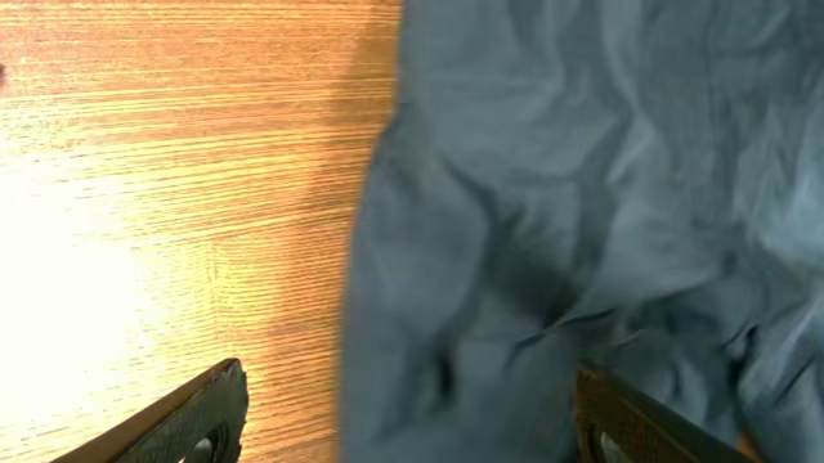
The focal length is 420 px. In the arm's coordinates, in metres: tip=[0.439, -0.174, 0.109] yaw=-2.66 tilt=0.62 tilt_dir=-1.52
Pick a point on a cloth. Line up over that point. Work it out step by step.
Cloth: pixel (590, 226)
Where the gripper would land: (342, 322)
Error right in the picture: about 0.144 m
Error up in the picture: about 0.053 m
Picture right, in the arm's axes = (cos(yaw), sin(yaw)) = (cos(-2.66), sin(-2.66)) = (-0.886, -0.463)
Picture up, in the arm's axes = (-sin(yaw), cos(yaw)) = (0.463, -0.886)
Move = error right * picture right + error up * picture up = 0.144 * (-0.886, -0.463) + 0.053 * (0.463, -0.886) = (-0.103, -0.114) m
Target = tip + move = (0.439, -0.174) + (-0.103, -0.114) = (0.336, -0.288) m
Length of the move = sqrt((-0.103)^2 + (-0.114)^2) = 0.154 m
Lined up before the move (within 0.02 m)? 0.154 >= 0.02, so no
